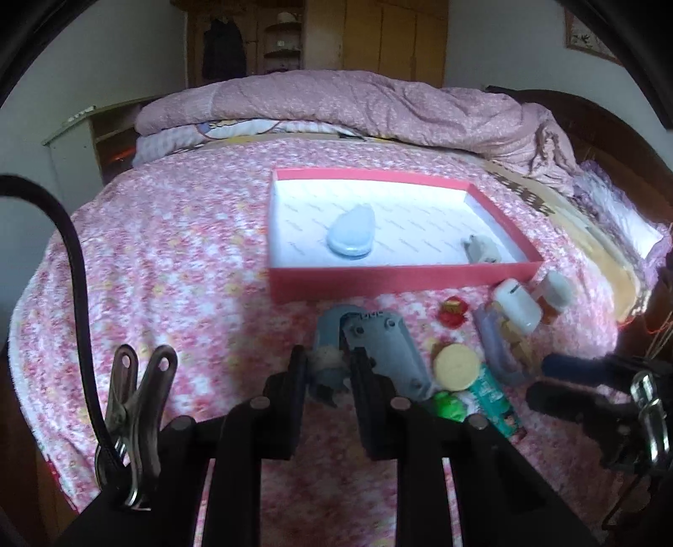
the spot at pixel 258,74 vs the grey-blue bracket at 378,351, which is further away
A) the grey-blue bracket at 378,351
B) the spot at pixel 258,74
B
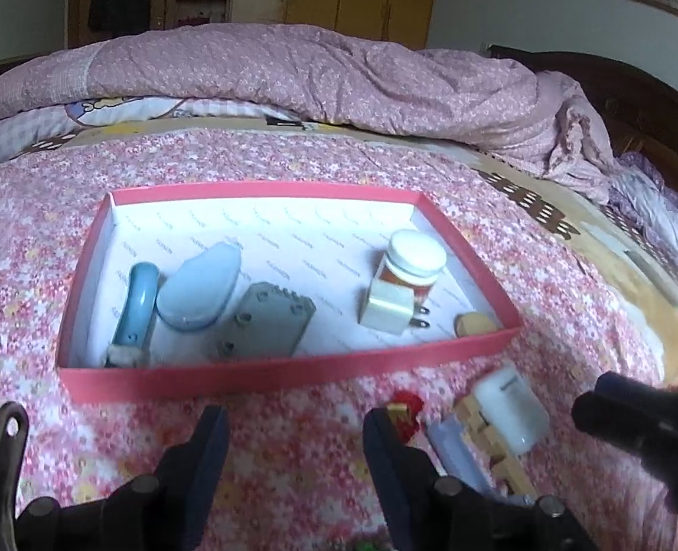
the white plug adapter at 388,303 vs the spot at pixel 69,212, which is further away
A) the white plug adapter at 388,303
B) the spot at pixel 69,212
B
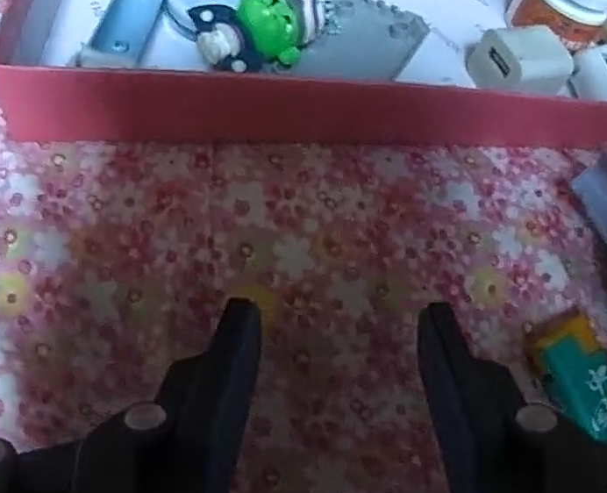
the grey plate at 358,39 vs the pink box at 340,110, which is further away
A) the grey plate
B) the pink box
A
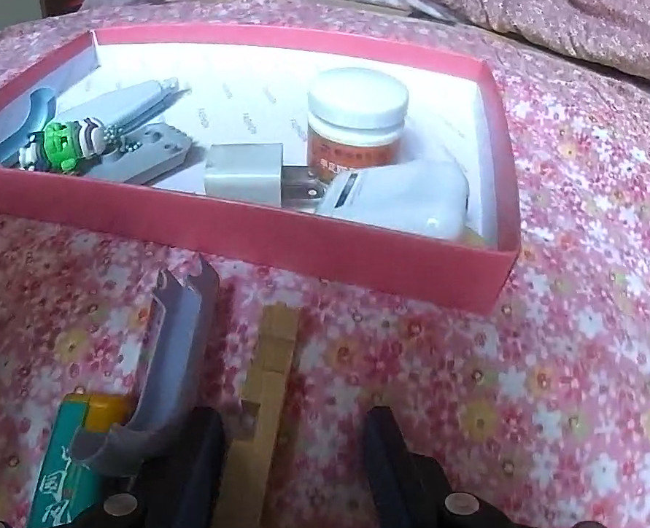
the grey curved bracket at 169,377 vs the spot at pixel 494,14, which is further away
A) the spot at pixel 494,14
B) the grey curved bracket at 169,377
A
